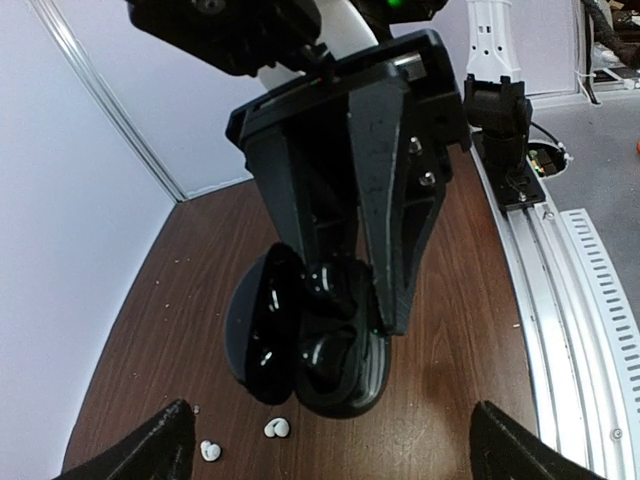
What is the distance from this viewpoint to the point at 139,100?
660mm

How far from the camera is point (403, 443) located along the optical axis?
10.91 inches

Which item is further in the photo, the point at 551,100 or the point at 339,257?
the point at 551,100

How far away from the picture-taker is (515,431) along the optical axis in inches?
2.71

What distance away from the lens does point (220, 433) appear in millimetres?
351

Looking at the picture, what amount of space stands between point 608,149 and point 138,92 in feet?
3.113

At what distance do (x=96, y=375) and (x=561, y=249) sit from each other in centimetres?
77.0

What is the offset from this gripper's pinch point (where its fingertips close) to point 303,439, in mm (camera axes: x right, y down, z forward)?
(-27, 145, 222)

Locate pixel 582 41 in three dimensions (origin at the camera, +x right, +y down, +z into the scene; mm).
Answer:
(479, -394, 425)

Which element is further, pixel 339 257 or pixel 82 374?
pixel 82 374

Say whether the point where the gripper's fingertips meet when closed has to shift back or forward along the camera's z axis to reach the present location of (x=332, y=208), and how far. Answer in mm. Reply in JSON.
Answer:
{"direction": "forward", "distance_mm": 46}

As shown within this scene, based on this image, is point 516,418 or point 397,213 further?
point 516,418

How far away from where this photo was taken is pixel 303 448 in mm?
308

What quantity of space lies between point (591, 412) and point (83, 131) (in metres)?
0.973

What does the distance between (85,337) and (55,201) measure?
28.0 cm

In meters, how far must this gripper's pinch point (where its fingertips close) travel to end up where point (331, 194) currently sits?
0.089

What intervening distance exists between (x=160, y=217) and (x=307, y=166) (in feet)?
2.619

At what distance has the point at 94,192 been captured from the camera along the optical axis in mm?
616

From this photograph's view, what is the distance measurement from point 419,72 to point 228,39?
72 millimetres

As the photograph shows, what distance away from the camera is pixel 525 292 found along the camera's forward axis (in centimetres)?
32.5

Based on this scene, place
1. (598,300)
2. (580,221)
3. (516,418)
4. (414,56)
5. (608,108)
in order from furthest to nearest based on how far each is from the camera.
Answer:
(608,108)
(580,221)
(598,300)
(516,418)
(414,56)

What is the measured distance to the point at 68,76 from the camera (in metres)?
0.547

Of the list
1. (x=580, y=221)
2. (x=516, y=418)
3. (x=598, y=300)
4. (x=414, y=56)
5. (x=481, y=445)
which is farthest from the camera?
(x=580, y=221)

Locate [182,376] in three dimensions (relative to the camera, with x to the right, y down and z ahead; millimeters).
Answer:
(-210, 181, 430)

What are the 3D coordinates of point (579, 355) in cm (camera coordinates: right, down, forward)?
(24.4, 10.2, 25.5)

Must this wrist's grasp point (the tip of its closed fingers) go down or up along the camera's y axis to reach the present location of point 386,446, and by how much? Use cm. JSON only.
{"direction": "down", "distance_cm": 13.4}

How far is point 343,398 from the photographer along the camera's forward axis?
77mm
